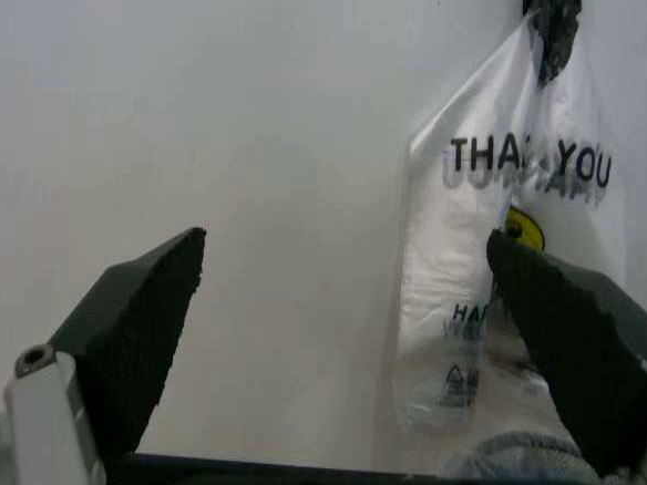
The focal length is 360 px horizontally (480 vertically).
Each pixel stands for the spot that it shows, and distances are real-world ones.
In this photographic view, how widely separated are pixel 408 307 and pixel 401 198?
0.103m

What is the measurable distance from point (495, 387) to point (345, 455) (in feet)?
0.760

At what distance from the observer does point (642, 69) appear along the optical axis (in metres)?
0.453

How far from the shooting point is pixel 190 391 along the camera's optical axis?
1.636 feet

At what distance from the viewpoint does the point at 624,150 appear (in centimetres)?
47.4

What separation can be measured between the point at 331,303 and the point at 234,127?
0.694ft

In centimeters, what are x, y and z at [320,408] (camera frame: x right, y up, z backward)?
(-0.4, -18.0, -52.3)

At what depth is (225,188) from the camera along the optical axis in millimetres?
441

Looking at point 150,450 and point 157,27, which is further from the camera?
point 150,450

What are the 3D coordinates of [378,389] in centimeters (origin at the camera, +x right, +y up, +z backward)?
(7.9, -15.9, -52.4)

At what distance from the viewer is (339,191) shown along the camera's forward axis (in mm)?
453

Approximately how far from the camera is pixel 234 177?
1.438 feet

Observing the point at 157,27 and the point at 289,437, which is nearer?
the point at 157,27

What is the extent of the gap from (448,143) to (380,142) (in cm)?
7.9

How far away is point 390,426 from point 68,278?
0.469 meters

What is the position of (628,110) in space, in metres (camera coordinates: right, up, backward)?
(0.387, 0.126, -0.462)

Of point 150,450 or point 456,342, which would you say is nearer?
point 456,342

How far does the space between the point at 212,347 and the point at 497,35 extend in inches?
18.27

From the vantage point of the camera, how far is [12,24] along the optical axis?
380mm

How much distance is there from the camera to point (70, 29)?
0.386 m

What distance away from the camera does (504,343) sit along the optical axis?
1.628 feet
